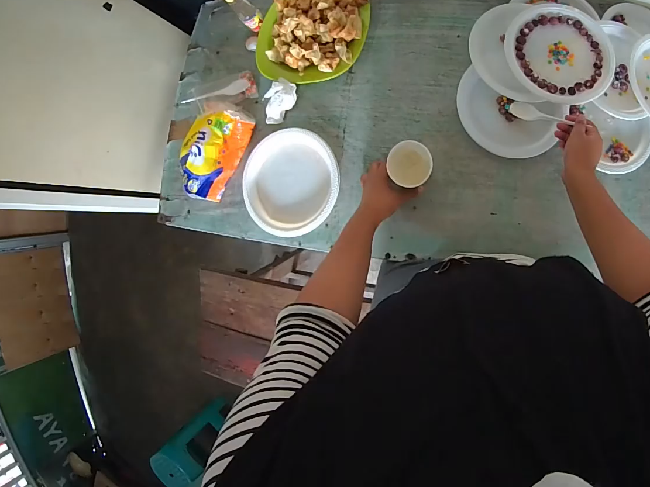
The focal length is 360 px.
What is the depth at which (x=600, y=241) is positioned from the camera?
349 millimetres

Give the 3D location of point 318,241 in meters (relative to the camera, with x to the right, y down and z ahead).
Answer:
(-0.014, -0.004, 0.710)

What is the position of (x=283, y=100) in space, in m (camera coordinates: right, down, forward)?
(-0.091, -0.278, 0.674)

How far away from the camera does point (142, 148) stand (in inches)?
32.83

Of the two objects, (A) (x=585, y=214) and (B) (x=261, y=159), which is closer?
(A) (x=585, y=214)

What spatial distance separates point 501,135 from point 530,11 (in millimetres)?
256

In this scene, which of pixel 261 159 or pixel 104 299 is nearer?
pixel 261 159

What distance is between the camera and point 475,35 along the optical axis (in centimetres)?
53.7

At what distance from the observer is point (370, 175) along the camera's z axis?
1.981ft

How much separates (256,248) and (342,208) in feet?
3.436

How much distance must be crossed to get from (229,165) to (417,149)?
0.399 metres

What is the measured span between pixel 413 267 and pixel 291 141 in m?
0.344

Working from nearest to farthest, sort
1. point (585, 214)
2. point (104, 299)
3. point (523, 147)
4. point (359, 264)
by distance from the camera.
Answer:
point (585, 214), point (359, 264), point (523, 147), point (104, 299)

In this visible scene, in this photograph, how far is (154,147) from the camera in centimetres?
83.6

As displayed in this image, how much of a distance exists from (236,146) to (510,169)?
0.548 meters

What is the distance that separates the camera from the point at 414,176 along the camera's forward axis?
557 mm

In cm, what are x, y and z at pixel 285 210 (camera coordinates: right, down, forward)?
(-8.0, -6.4, 71.7)

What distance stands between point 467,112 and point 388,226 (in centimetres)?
25.7

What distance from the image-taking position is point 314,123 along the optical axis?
691 millimetres

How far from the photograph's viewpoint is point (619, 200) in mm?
510

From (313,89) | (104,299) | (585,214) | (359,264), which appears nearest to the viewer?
(585,214)

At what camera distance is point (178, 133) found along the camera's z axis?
0.821 m

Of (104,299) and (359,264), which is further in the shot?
(104,299)
